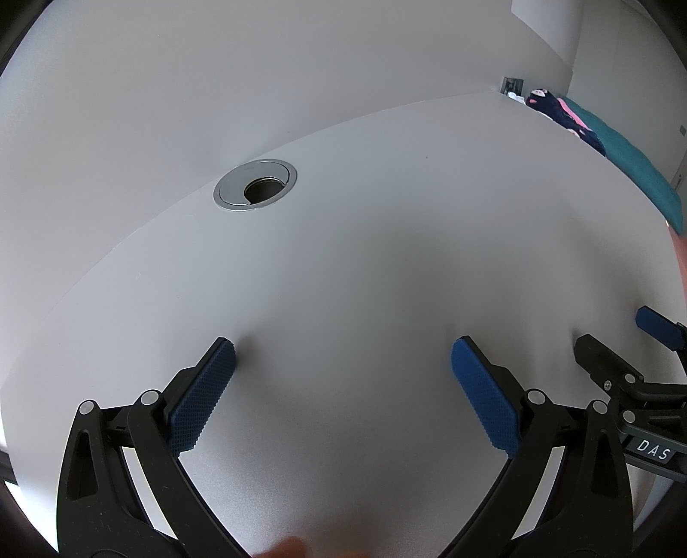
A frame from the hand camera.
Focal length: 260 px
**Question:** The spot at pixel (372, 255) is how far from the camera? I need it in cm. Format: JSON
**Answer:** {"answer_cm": 14.8}

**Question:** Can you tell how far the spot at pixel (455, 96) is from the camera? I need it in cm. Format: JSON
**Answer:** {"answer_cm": 33.0}

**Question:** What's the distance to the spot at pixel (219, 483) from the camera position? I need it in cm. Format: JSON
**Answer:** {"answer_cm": 8.2}

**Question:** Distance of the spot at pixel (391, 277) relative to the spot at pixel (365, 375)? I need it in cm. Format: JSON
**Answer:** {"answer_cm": 5.4}

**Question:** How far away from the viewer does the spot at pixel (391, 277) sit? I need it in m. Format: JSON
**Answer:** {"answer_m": 0.140}

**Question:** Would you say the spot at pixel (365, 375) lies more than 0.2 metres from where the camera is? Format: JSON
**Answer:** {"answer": false}

